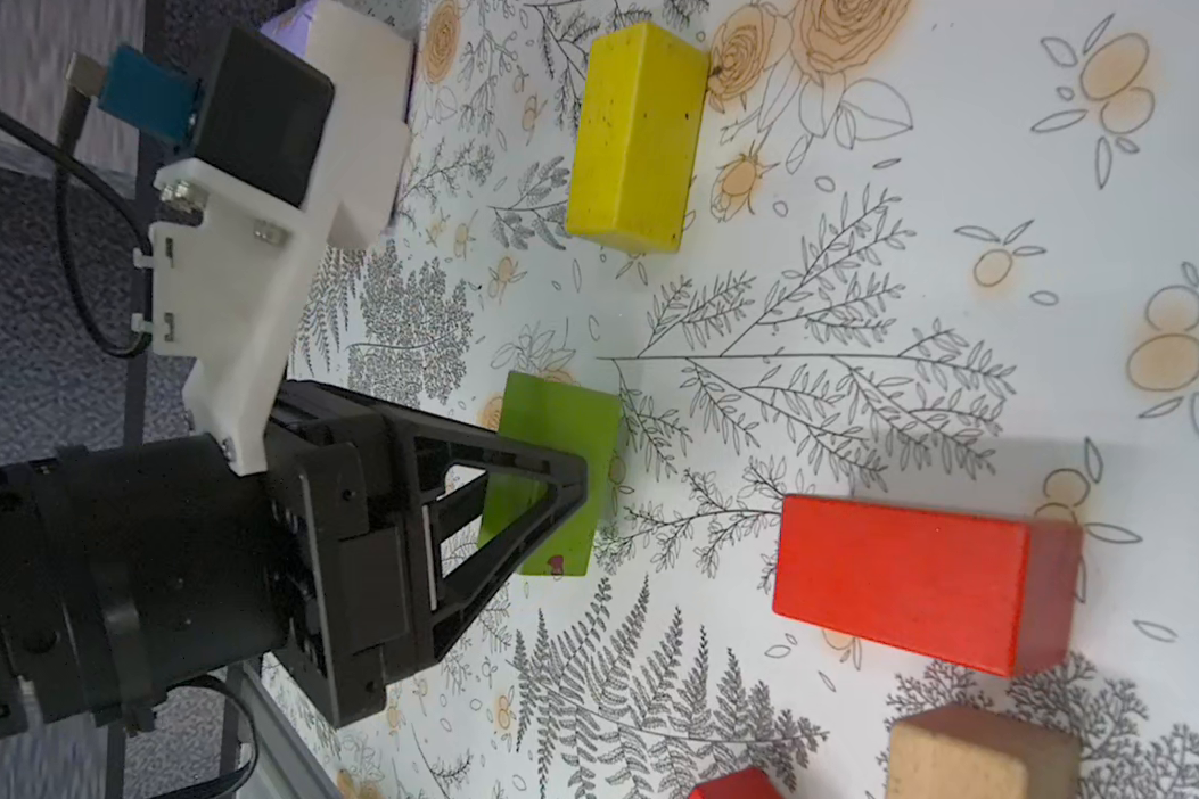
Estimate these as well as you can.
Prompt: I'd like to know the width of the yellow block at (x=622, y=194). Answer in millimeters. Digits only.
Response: 39

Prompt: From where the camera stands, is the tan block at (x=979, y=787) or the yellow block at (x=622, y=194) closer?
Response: tan block

